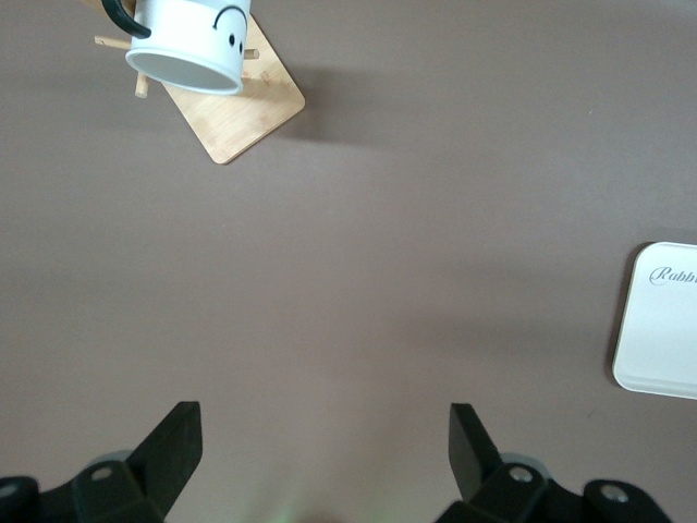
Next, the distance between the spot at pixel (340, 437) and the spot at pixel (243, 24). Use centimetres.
Estimated: 58.1 cm.
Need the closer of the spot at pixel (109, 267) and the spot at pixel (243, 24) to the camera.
The spot at pixel (243, 24) is in front.
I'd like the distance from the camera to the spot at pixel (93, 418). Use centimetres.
Somewhere near 70.5 cm.
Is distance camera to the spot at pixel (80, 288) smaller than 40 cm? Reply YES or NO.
NO.
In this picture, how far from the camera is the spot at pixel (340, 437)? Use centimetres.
67.4 cm.
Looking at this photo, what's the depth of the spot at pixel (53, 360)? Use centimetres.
The spot at pixel (53, 360) sits about 69.5 cm away.
